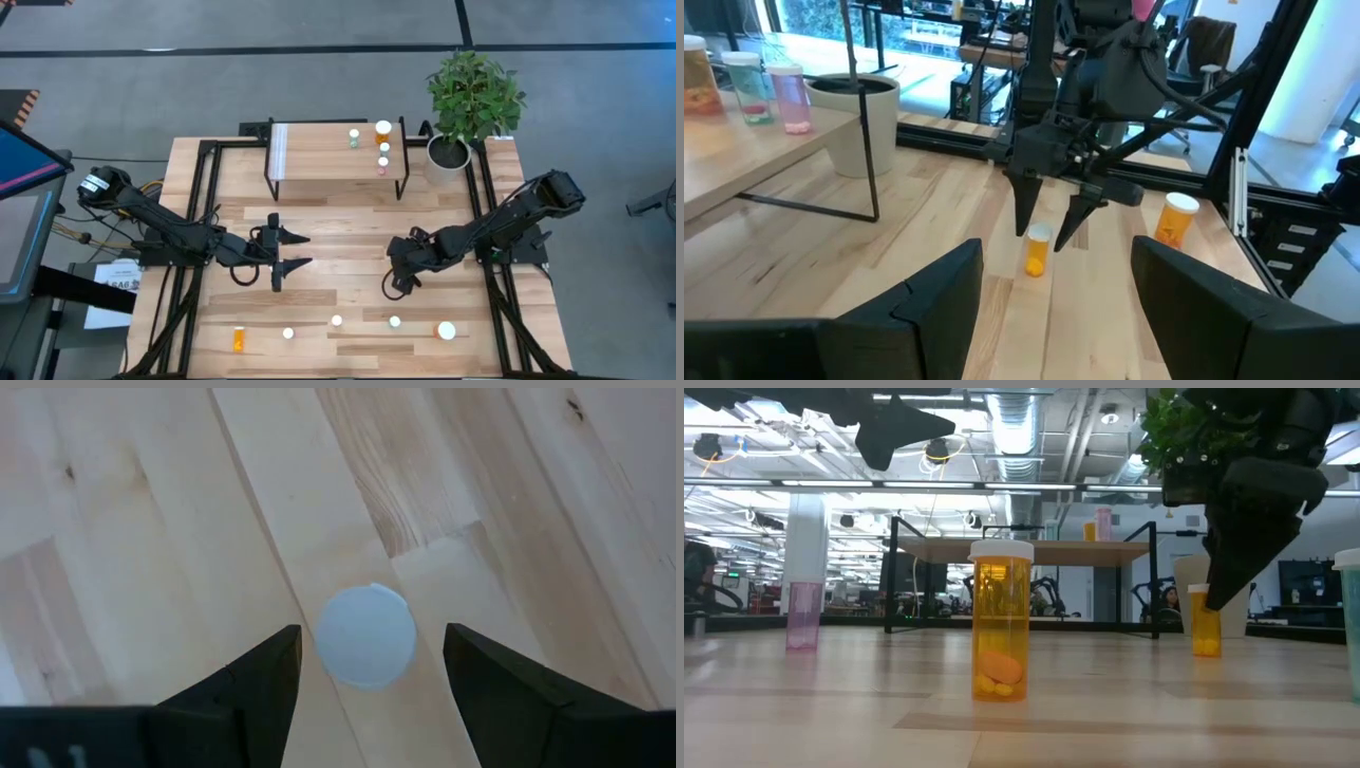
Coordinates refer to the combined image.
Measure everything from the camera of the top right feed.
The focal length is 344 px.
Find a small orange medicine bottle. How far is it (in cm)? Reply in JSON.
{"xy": [1038, 251], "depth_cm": 38.7}
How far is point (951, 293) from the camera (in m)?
0.075
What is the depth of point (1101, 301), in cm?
38.4
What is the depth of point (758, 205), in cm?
45.8
